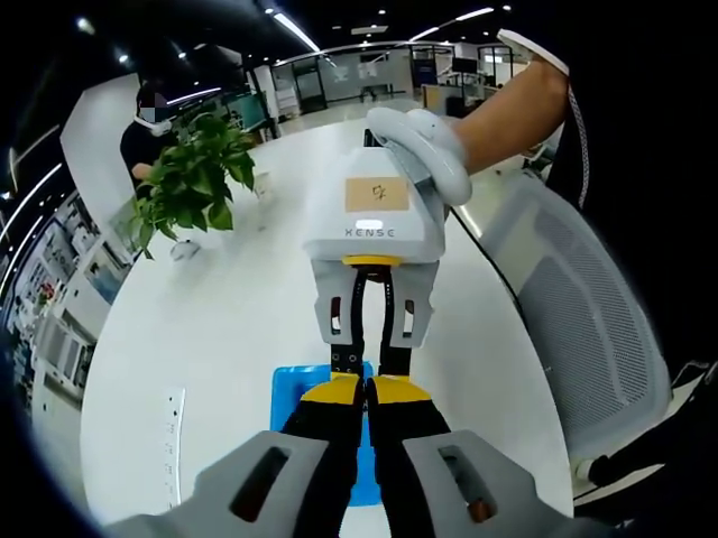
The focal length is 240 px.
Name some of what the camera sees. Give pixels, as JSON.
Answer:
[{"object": "mesh chair", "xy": [583, 315]}]

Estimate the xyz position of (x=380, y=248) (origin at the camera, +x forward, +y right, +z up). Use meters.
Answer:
(0.095, 0.007, 0.009)

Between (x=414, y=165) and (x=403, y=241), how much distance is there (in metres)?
0.037

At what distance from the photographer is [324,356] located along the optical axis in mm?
320

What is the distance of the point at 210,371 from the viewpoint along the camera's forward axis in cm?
31.5

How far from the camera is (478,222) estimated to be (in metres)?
1.624

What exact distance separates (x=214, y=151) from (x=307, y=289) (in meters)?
0.378

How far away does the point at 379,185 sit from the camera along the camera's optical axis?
9.2 centimetres

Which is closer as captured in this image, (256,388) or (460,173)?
(460,173)

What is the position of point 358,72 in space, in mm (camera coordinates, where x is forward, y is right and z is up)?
(4400, -141, 4952)

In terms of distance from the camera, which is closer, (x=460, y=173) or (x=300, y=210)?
(x=460, y=173)

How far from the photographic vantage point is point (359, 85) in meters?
4.692

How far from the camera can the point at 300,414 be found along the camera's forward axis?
7.0cm

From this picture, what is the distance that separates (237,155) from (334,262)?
452mm

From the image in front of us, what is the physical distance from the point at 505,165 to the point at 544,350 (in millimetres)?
2757

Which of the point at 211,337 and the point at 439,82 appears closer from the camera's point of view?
the point at 211,337

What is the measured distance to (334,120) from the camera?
3.814 meters

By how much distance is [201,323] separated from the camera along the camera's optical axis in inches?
15.32
